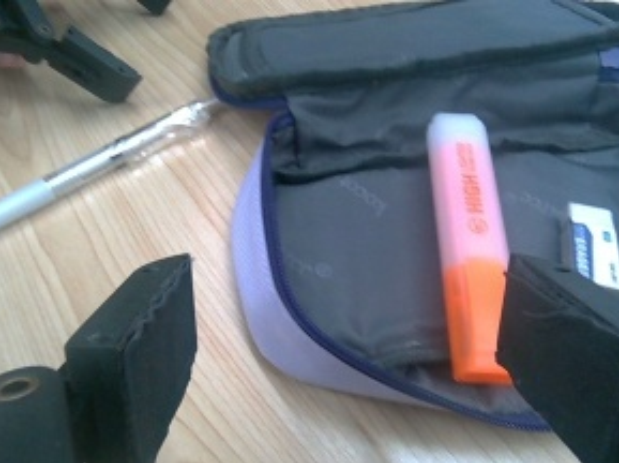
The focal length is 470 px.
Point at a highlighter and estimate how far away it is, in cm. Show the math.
Location: (467, 243)
Edge pixels: (440, 253), (506, 246)
Span in pixels = √((506 − 440)² + (253 − 246)²) = 66 px
Real span ≈ 2.4 cm
Distance from the camera = focal length × real span ÷ span in pixels = 470 × 2.4 ÷ 66 = 17.1 cm
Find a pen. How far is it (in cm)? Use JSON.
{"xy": [69, 183], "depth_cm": 21.2}
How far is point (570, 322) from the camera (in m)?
0.077
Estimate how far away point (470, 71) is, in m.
0.220
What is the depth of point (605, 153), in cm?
22.5
